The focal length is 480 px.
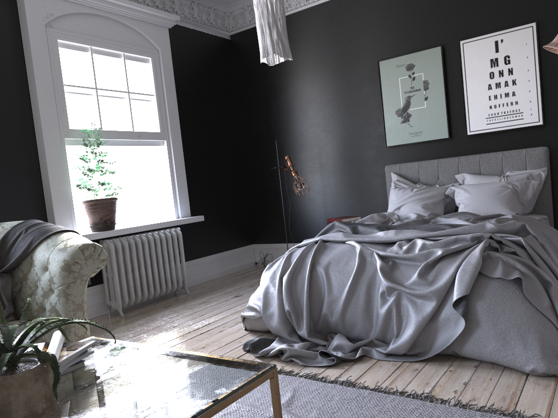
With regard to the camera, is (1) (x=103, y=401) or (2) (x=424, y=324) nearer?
(1) (x=103, y=401)

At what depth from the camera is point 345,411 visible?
2.47m

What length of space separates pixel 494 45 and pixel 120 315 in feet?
16.3

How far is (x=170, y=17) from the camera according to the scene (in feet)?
19.7

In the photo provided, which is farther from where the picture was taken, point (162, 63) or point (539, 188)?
point (162, 63)

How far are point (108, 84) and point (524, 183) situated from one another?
4.54 meters

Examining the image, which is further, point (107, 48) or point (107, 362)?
point (107, 48)

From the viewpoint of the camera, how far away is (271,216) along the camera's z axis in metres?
7.26

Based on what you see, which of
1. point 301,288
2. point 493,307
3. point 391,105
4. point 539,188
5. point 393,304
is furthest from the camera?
point 391,105

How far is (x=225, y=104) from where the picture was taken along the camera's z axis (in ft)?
23.4

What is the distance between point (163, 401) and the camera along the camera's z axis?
1490 millimetres

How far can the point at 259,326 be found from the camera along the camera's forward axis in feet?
12.8

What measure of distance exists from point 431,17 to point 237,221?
12.3 ft

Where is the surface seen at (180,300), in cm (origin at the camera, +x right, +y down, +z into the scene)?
(-113, 94, 555)

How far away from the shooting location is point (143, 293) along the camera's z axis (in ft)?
17.5

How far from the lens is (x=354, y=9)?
242 inches

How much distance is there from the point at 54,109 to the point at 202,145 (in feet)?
7.33

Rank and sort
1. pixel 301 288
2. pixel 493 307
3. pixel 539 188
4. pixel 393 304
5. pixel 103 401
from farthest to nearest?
pixel 539 188 > pixel 301 288 > pixel 393 304 > pixel 493 307 > pixel 103 401

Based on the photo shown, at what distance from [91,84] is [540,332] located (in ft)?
15.7

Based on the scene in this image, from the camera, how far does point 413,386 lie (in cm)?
269

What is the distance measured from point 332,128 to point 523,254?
3801 mm

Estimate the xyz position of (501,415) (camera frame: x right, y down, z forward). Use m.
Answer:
(1.04, 0.93, 2.27)

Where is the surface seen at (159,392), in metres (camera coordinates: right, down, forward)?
(-0.39, 0.56, 1.56)
